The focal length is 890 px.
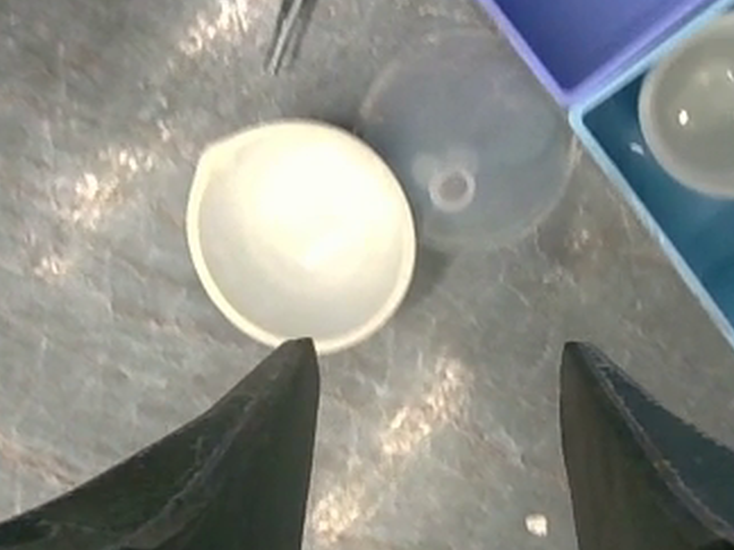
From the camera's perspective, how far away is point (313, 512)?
290mm

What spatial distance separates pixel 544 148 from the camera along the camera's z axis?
25.3cm

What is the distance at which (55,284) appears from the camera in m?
0.282

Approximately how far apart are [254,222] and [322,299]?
0.095 ft

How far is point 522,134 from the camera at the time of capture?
0.828 feet

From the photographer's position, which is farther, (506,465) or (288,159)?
(506,465)

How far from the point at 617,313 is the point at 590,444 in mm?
151

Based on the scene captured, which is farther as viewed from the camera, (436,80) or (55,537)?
(436,80)

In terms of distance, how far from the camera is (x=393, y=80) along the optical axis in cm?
25.4

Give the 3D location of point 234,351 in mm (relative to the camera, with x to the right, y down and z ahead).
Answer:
(-40, 24, 280)

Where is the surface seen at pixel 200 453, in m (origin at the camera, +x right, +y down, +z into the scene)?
(-0.018, 0.020, 0.100)

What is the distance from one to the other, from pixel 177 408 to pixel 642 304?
0.484 ft

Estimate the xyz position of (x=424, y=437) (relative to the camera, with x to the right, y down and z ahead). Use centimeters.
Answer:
(1.8, 5.1, 27.9)

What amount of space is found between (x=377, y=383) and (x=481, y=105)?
9.1 cm

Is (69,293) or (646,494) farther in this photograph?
(69,293)

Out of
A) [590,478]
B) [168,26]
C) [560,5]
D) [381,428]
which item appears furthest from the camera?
[381,428]

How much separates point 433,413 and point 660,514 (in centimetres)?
19.7

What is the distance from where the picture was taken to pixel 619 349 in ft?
0.865

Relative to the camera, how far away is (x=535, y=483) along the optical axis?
0.277 m

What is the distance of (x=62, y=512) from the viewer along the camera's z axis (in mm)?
85

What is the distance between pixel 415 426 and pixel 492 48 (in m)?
0.117

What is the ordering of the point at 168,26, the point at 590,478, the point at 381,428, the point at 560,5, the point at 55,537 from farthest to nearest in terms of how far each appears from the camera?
the point at 381,428 > the point at 168,26 > the point at 560,5 > the point at 590,478 > the point at 55,537

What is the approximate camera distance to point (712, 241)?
9.75 inches
